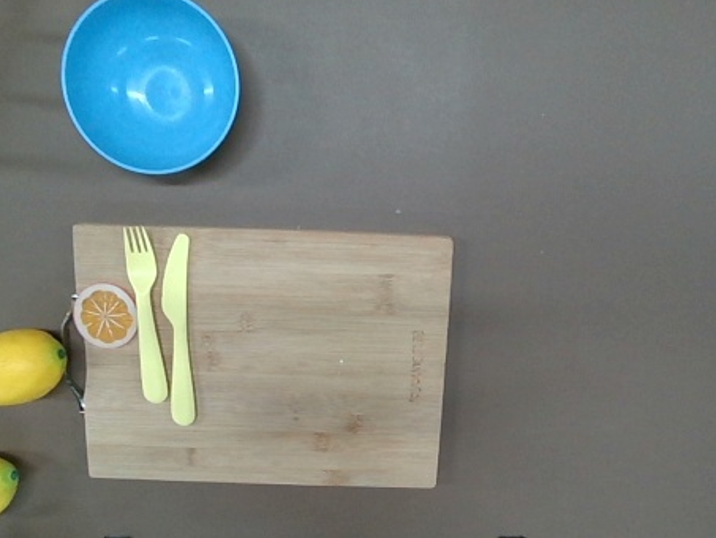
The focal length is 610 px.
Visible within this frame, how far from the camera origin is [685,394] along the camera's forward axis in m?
0.570

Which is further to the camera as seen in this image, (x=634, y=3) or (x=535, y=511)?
(x=535, y=511)

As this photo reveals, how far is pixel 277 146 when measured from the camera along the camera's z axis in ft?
1.756

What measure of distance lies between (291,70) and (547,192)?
0.243 m

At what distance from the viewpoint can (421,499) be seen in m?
0.579

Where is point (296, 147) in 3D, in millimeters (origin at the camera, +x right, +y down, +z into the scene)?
(-53, -103, 536)

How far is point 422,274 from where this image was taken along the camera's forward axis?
54.0 cm

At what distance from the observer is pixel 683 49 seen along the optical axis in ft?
1.738

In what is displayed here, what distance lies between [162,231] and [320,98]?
0.176 metres

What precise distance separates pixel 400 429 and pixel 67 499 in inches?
13.01

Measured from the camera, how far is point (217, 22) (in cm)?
52.2

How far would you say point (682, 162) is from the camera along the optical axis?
1.778 feet

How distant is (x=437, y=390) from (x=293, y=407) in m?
0.133

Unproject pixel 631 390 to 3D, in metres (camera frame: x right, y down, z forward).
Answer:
(0.257, 0.114, 0.568)

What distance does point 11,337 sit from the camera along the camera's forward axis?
0.512 metres

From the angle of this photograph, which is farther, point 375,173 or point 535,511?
point 535,511

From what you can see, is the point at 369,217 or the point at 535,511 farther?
the point at 535,511

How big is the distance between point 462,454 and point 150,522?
310 mm

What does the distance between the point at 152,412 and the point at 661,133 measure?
1.687ft

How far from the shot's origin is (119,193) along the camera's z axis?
53.8 centimetres

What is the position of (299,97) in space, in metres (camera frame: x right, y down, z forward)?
(-0.050, -0.144, 0.530)
